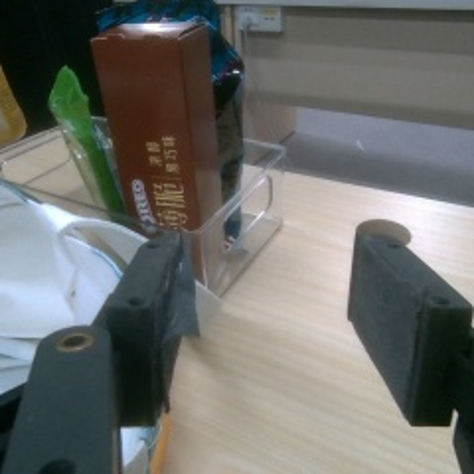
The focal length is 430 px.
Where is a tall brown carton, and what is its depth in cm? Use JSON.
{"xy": [151, 56], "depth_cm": 23.2}
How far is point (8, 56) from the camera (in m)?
1.321
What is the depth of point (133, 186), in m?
0.284
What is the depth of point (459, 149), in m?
2.054
